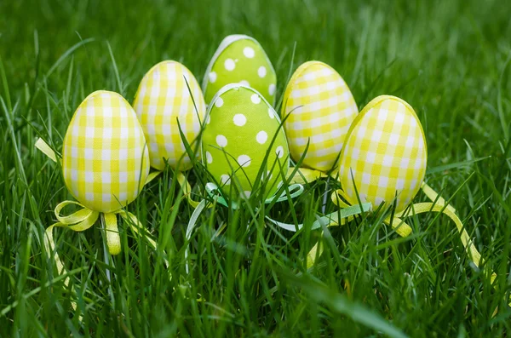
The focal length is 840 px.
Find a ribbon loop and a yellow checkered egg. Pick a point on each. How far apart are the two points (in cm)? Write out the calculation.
Ribbon loop: pixel (77, 216), depth ≈ 43.0 cm
Yellow checkered egg: pixel (105, 153), depth ≈ 41.8 cm
Gap across the image ≈ 3.6 cm
Depth gap = 43.0 - 41.8 = 1.2 cm
Straight-line distance = √(gap across the image² + depth gap²) = √(3.6² + 1.2²) = 3.8 cm
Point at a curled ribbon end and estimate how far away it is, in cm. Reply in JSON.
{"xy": [112, 234], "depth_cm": 42.4}
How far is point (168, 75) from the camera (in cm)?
47.0
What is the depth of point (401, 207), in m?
0.441
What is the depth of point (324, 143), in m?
0.467
